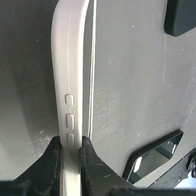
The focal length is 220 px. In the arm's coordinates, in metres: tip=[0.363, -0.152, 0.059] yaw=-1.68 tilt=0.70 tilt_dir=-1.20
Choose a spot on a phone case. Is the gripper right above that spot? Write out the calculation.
Phone case: pixel (73, 63)
Going straight down, the gripper lands at: (39, 114)
Offset right in the picture: about -0.015 m, after correcting for the viewing angle (in raw pixels, the point is right of the landing spot)
Offset up in the picture: about 0.065 m
Picture right, in the arm's axes = (cos(yaw), sin(yaw)) = (cos(-1.68), sin(-1.68)) = (-0.109, -0.994)
Picture up, in the arm's axes = (-sin(yaw), cos(yaw)) = (0.994, -0.109)
Move = offset right * picture right + offset up * picture up = -0.015 * (-0.109, -0.994) + 0.065 * (0.994, -0.109) = (0.066, 0.008) m
Goal = tip + move = (0.363, -0.152) + (0.066, 0.008) = (0.429, -0.144) m
Length of the move = sqrt(0.066^2 + 0.008^2) = 0.066 m
Lined up (within 0.02 m)? 0.066 >= 0.02, so no
